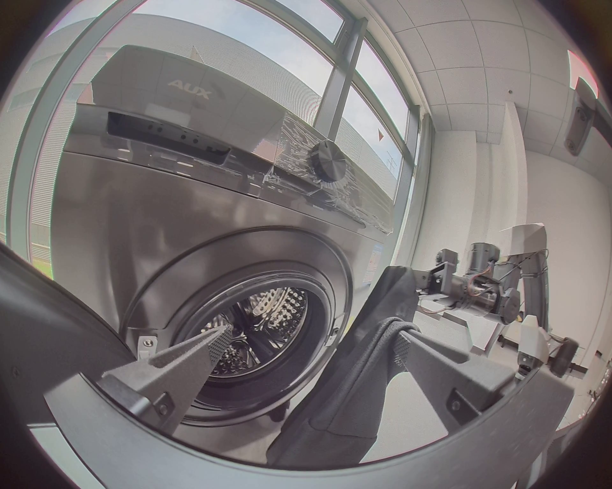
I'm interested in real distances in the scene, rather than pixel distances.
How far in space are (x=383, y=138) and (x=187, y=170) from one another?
190.8 centimetres

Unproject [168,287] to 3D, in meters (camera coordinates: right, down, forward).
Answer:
(-0.143, 0.045, 0.140)

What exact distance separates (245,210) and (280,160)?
0.067 meters

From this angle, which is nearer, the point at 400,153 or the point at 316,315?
the point at 316,315

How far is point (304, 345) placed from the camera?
1.243 feet

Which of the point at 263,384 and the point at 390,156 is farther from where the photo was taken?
the point at 390,156

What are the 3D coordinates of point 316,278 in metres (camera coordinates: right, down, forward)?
(0.019, 0.059, 0.286)

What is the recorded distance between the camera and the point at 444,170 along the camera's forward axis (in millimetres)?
1767

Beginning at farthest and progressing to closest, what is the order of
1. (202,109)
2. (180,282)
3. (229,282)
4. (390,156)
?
(390,156) > (229,282) > (180,282) > (202,109)

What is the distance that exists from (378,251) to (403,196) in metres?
1.905

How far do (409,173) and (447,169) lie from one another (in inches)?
25.13

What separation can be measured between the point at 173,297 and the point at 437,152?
9.940ft

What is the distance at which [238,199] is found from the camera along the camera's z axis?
15.8 centimetres

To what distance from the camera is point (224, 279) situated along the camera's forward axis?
183 millimetres

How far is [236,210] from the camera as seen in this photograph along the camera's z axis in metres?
0.160

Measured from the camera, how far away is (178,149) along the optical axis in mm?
110

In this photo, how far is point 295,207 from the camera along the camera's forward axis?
0.673 ft

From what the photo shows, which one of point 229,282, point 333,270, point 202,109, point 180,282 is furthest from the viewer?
point 333,270

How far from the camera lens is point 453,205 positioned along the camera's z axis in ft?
5.529

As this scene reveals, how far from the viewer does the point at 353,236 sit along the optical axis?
31.0cm

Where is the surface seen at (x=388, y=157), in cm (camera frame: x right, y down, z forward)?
(91.7, -95.8, 158.2)

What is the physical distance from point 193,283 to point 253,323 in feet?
1.663

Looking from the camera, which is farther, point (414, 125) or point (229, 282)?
point (414, 125)
